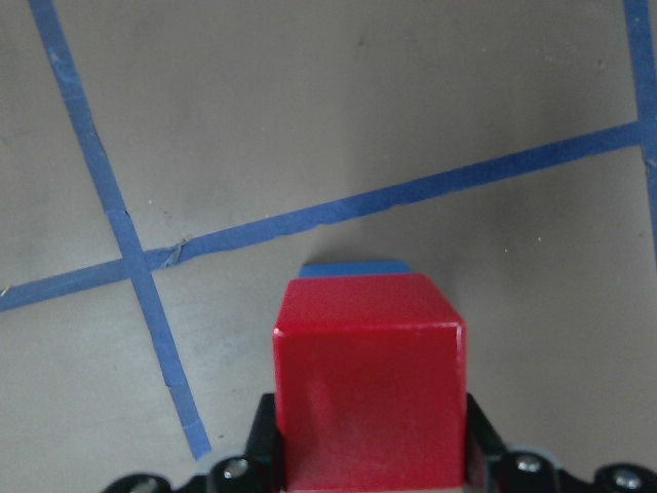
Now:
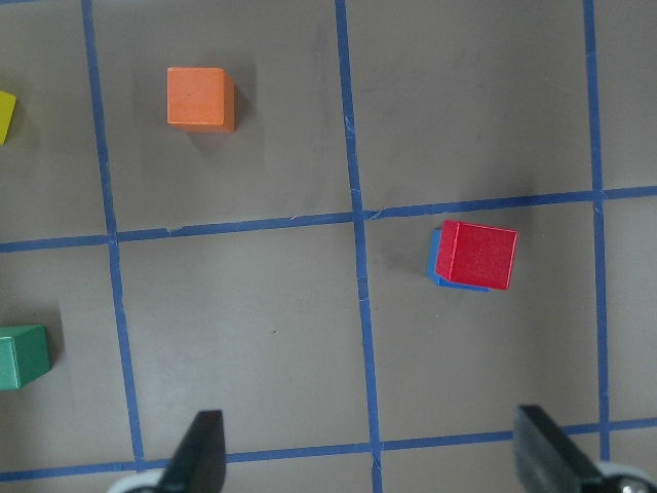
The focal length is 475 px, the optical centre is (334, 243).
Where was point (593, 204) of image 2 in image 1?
[643, 152]
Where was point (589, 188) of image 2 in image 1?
[630, 119]
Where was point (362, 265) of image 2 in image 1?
[171, 361]
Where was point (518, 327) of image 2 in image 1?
[514, 427]
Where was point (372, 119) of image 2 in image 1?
[110, 46]
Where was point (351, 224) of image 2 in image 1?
[126, 285]
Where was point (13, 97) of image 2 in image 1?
out of view
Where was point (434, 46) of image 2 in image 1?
out of view
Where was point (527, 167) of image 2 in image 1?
[485, 94]
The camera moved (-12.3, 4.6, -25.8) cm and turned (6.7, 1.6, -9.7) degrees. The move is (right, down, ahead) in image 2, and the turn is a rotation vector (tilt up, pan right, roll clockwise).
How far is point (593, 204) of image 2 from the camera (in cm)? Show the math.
Match in image 1: (643, 152)
Lens distortion: small
With the camera's turn undone = (643, 152) rotated by (-6.7, -1.6, 9.7) degrees = (628, 260)
Disparity in y = 260 - 204 = 56 px
Pixels from centre = 260 - 243 = 17 px
Depth = (focal length * move down - pixels from centre * move ahead) / disparity = (475 * 4.6 - 17 * (-25.8)) / 56 = (2185 - (-438.6)) / 56 = 2623.6 / 56 = 46.9 cm
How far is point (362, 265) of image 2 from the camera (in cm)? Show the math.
Match in image 1: (171, 361)
Lens distortion: small
With the camera's turn undone = (171, 361) rotated by (-6.7, -1.6, 9.7) degrees = (127, 391)
Disparity in x = 127 - 362 = -235 px
Pixels from centre = 127 - 334 = -207 px
Depth = (focal length * move right - pixels from centre * move ahead) / disparity = (475 * (-12.3) - (-207) * (-25.8)) / (-235) = (-5842.5 - 5340.6) / (-235) = -11183.1 / (-235) = 47.6 cm
